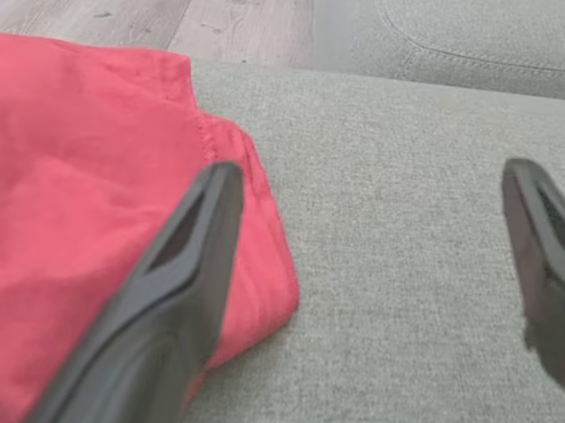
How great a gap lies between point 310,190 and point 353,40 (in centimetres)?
38.4

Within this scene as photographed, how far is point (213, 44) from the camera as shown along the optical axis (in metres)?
1.240

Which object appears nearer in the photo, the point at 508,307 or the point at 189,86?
the point at 508,307

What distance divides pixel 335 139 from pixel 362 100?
5.1cm

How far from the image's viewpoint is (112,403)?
0.077 metres

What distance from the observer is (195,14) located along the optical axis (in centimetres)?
135.1

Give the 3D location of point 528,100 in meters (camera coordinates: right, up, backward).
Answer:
(0.144, 0.064, -0.365)

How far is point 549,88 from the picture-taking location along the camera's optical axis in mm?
525

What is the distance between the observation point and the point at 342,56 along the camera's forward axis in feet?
2.093

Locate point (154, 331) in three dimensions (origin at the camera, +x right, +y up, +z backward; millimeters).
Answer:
(-15, -14, -85)

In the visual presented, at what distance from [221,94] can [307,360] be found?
179 mm

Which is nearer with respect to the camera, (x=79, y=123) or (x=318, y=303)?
(x=318, y=303)

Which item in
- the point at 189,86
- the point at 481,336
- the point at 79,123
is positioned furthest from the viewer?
the point at 189,86

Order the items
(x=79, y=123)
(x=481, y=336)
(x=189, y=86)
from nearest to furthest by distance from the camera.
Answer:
(x=481, y=336)
(x=79, y=123)
(x=189, y=86)

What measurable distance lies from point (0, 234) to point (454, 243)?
0.494 feet

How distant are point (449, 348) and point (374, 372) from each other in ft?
0.084

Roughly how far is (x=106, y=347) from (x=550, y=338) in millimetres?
57

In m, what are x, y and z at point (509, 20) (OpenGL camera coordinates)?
(0.202, 0.169, -0.547)

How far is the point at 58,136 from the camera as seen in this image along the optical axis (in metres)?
0.230

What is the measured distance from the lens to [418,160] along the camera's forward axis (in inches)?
11.43

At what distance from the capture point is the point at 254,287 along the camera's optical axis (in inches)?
8.13

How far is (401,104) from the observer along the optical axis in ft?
1.131
